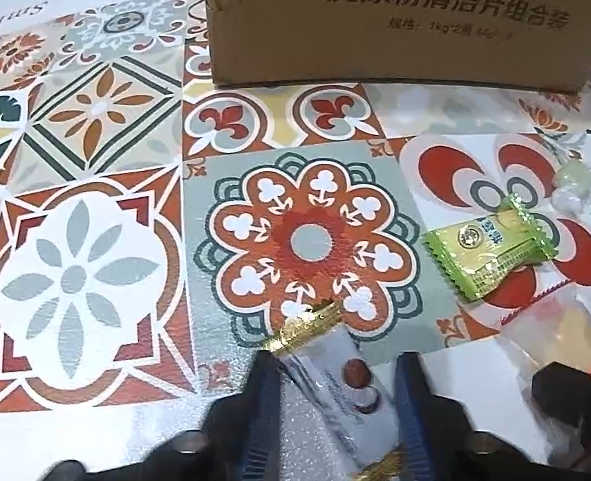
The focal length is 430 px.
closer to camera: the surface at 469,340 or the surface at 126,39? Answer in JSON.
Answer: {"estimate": "surface at 469,340"}
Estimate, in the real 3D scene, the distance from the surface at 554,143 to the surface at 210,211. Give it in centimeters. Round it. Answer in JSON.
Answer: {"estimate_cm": 18}
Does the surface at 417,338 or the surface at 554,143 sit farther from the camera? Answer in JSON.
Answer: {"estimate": "surface at 554,143"}
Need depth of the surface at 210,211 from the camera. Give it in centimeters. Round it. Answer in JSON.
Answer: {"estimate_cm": 16}
